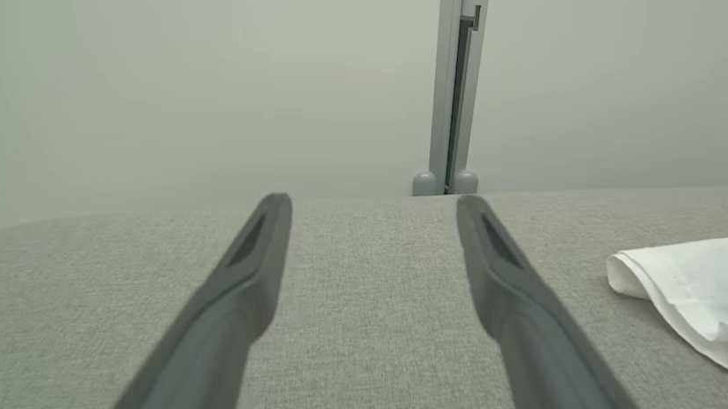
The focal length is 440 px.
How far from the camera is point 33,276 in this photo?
12.83 inches

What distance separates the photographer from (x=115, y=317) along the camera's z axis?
0.28 metres

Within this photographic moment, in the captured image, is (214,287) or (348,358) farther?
(348,358)

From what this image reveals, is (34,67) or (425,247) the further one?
(34,67)

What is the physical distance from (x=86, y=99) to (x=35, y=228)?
0.998 feet

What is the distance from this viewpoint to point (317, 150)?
2.246 ft

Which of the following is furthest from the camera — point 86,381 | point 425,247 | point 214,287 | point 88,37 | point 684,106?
point 684,106

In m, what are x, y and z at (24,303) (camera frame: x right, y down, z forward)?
(-0.227, 0.066, 0.298)

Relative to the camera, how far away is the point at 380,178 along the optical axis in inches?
28.11

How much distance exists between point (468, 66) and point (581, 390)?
620 millimetres

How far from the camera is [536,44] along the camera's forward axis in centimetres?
60.4

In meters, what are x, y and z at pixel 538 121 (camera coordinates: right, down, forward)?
(0.277, -0.131, 0.667)

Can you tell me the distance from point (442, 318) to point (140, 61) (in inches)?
22.32

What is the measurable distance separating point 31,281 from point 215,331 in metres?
0.33

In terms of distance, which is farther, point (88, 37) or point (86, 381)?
point (88, 37)

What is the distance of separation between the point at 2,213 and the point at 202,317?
2.847 ft

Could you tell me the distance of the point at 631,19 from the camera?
0.58 metres

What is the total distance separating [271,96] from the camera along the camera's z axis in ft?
2.09

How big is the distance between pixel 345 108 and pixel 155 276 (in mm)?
407

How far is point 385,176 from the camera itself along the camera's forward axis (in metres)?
0.71

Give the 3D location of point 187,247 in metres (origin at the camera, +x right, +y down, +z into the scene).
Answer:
(-0.138, 0.034, 0.348)

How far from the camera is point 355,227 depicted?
360 mm

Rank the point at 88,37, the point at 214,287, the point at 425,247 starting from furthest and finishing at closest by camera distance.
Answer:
the point at 88,37, the point at 425,247, the point at 214,287
